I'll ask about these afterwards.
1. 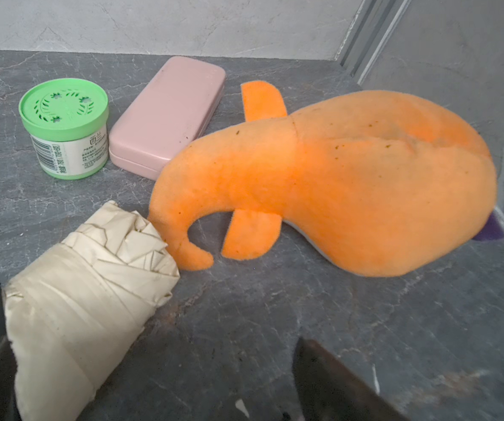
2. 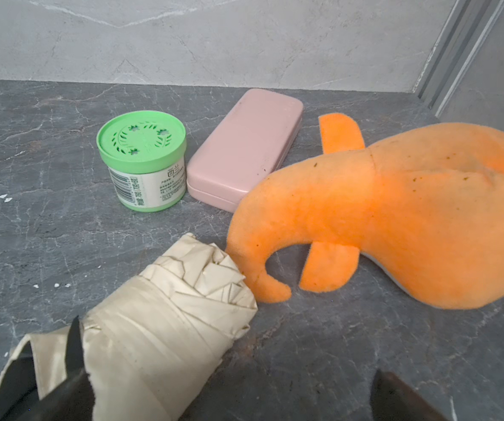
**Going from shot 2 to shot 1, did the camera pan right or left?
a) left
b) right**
b

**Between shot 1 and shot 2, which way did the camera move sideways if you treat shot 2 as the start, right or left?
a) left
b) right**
b

